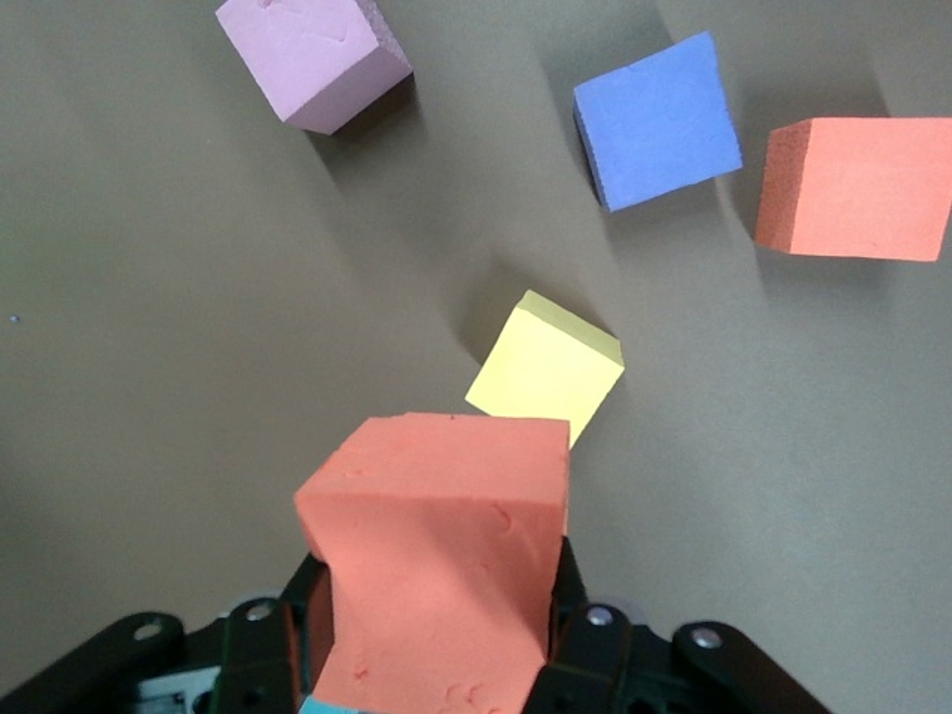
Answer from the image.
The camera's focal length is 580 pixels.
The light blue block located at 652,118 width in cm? Approximately 6.3 centimetres.
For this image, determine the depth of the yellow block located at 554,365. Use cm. Approximately 29.8 centimetres.
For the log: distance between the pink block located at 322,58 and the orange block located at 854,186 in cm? Approximately 25.1 centimetres.
